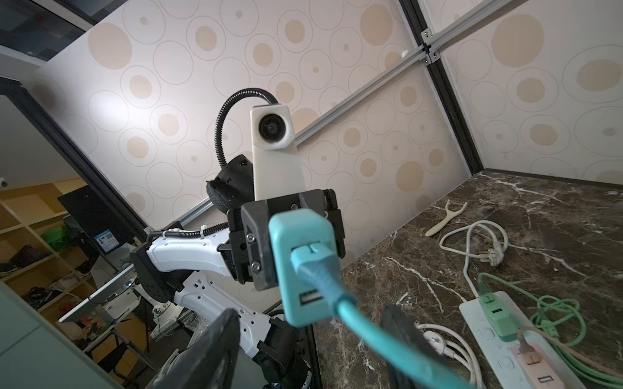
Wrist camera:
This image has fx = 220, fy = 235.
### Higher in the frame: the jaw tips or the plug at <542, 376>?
The jaw tips.

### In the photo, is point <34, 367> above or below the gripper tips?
Below.

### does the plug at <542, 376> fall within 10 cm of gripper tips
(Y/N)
N.

